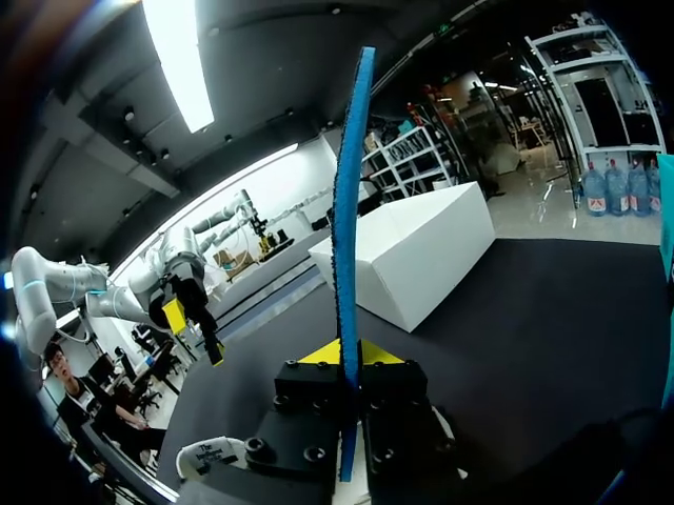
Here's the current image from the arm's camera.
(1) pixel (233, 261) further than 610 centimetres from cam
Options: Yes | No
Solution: No
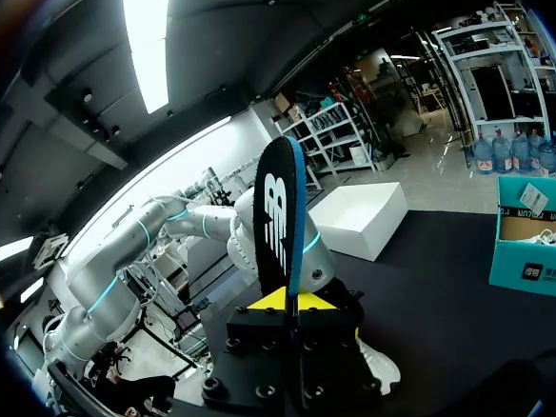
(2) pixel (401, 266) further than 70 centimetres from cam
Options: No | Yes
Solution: No
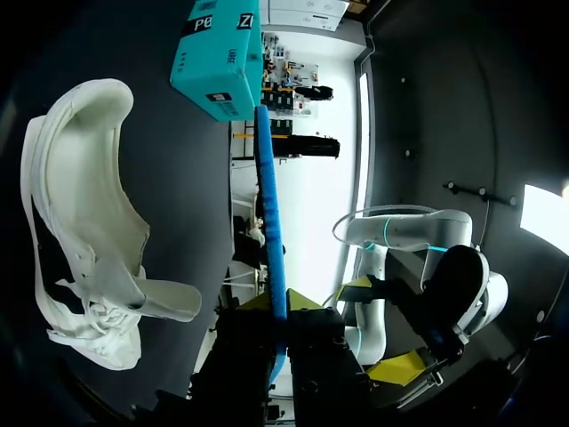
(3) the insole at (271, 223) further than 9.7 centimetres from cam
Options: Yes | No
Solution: No
